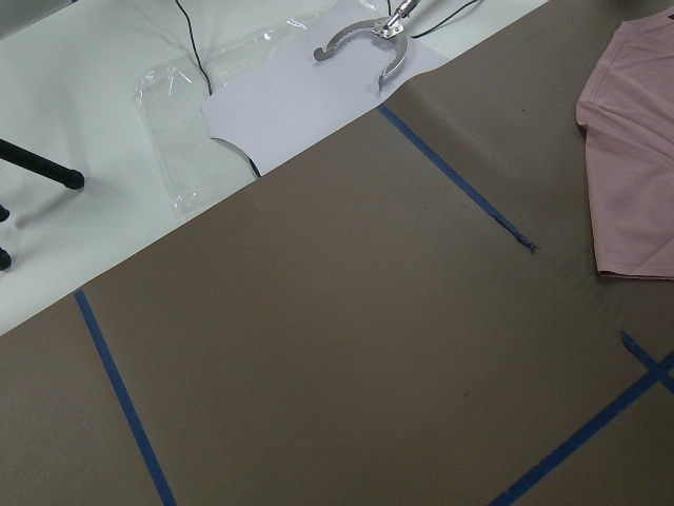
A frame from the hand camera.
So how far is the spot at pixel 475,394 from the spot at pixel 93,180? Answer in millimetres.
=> 617 mm
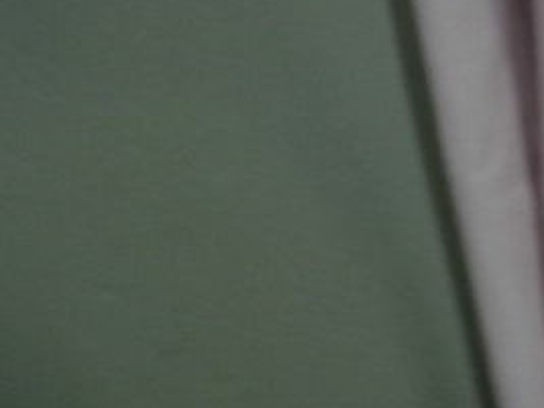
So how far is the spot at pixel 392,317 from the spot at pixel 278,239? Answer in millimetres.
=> 24 mm
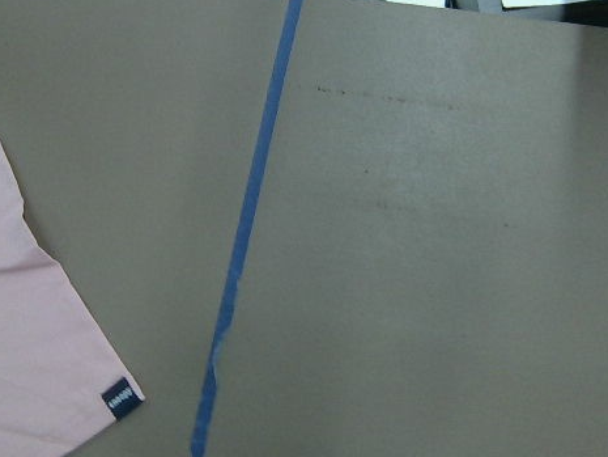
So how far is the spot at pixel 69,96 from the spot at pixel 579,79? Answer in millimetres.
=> 373 mm
